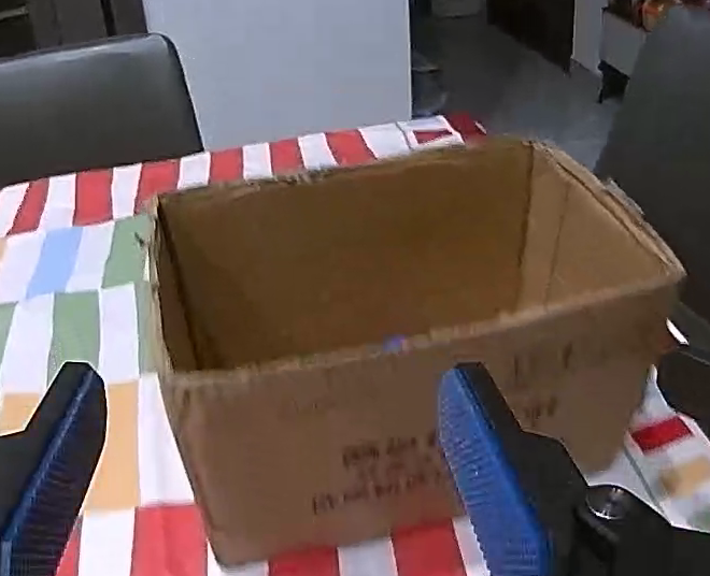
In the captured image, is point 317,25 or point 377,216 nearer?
point 377,216

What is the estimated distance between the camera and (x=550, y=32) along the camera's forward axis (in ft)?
9.520

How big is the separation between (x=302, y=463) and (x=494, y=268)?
0.692ft

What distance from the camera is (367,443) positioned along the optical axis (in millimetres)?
279

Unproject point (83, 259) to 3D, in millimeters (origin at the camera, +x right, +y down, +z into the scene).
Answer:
(-242, -22, 558)

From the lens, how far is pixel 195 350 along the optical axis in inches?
16.02

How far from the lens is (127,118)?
0.767 m

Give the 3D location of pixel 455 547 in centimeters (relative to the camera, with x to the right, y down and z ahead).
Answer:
(5.7, 14.2, 33.9)

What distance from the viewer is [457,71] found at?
9.351ft

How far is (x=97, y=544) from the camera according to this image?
33.9 cm

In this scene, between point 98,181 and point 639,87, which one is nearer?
point 98,181

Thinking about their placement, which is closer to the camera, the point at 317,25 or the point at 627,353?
the point at 627,353

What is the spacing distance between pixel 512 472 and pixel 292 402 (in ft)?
0.571

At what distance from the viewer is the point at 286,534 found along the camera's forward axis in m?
0.315

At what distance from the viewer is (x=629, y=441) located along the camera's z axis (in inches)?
15.18

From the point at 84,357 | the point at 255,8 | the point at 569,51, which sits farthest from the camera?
the point at 569,51

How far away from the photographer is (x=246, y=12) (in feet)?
4.404

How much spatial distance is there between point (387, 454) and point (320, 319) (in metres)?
0.148

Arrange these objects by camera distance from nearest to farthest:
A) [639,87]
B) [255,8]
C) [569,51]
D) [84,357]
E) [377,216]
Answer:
1. [377,216]
2. [84,357]
3. [639,87]
4. [255,8]
5. [569,51]

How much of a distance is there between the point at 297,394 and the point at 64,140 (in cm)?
64.5

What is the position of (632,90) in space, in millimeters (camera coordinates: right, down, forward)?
(387, -257, 824)

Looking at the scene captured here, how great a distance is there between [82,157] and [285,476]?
0.619m

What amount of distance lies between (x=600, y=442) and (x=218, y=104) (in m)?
1.305
